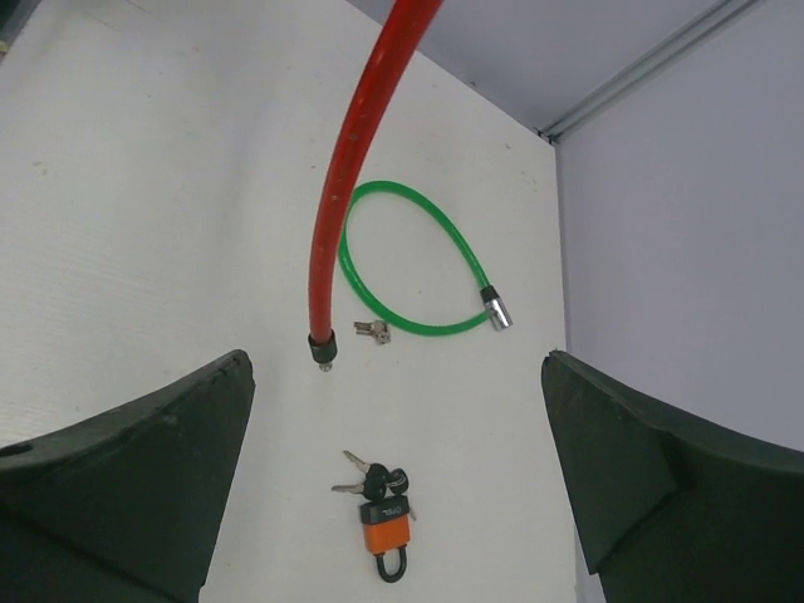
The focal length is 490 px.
which way to nudge the arm for the small silver key located at (374, 329), left or right Left, that's it.
After going 2.1cm forward, am I still short of the orange padlock? (yes/no) Yes.
Does the orange padlock sit on the left-hand side of the gripper in this picture? (yes/no) Yes.
How much does the wrist need to advance for the fingertips to be even with the small silver key located at (374, 329) in centimetres? No need to be exact. 23cm.
